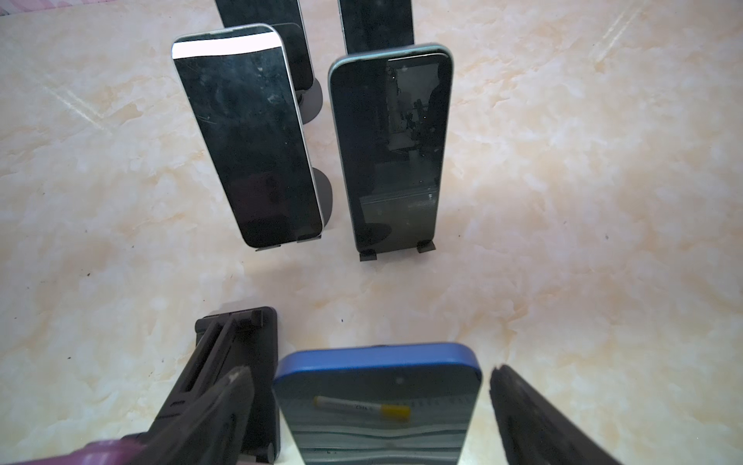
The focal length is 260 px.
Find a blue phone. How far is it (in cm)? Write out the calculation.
Pixel: (380, 404)
Edge pixels: (278, 403), (474, 403)
Size in pixels = 474 - 278 = 196 px
Actual size ≈ 6.9 cm
Depth = focal length · actual size / size in pixels = 260 · 6.9 / 196 = 9.2 cm
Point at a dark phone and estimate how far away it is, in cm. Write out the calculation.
Pixel: (375, 21)
Edge pixels: (342, 27), (412, 18)
Size in pixels = √((412 - 342)² + (27 - 18)²) = 71 px
Actual size ≈ 6.9 cm
Depth = focal length · actual size / size in pixels = 260 · 6.9 / 71 = 25.3 cm
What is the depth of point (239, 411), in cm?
9.2
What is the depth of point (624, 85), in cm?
31.3
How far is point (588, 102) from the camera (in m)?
0.307
